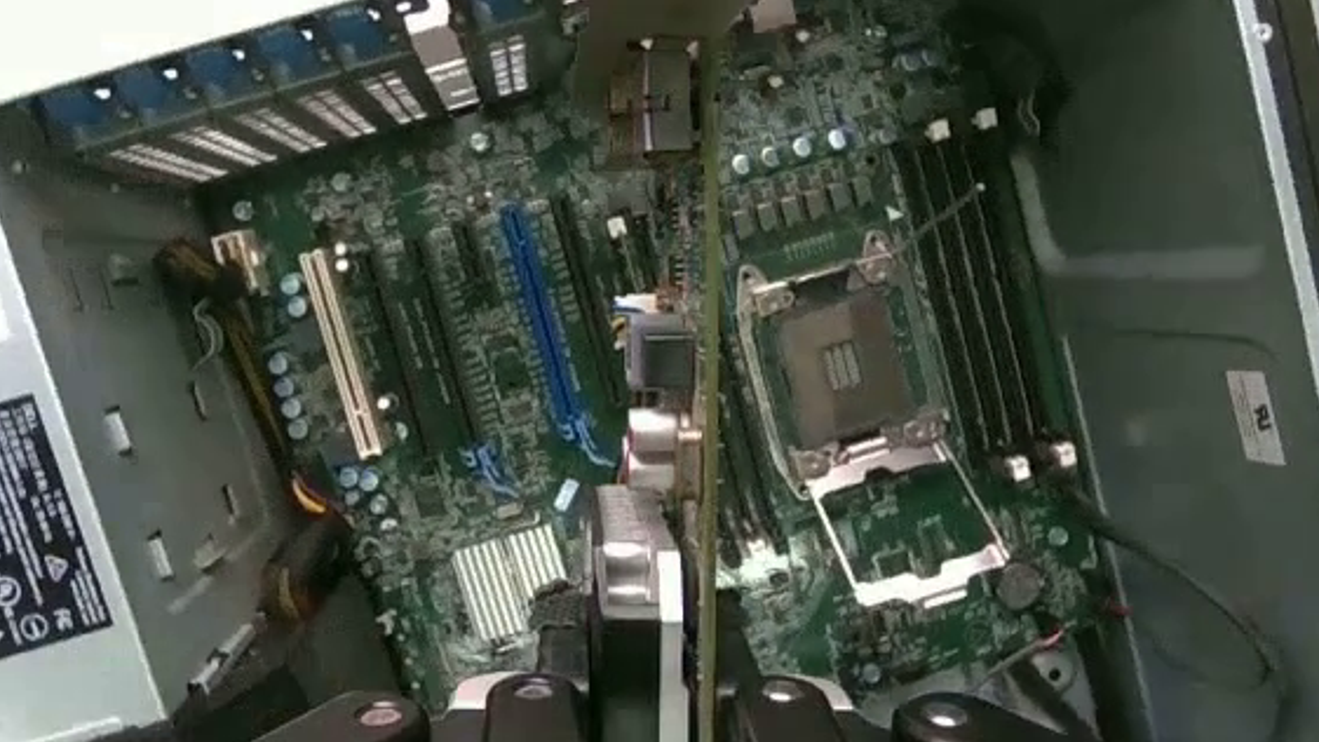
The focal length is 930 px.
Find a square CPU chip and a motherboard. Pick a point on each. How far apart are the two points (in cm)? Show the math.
Square CPU chip: at (836, 343), depth ≈ 38.9 cm
Motherboard: at (444, 268), depth ≈ 38.2 cm
Offset across the image ≈ 16.7 cm
Depth offset = 38.9 − 38.2 = 0.7 cm
Straight-line distance = √(offset across the image² + depth offset²) = √(16.7² + 0.7²) = 16.7 cm
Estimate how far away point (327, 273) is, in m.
0.367
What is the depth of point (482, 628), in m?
0.387
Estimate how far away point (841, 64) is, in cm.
38.3
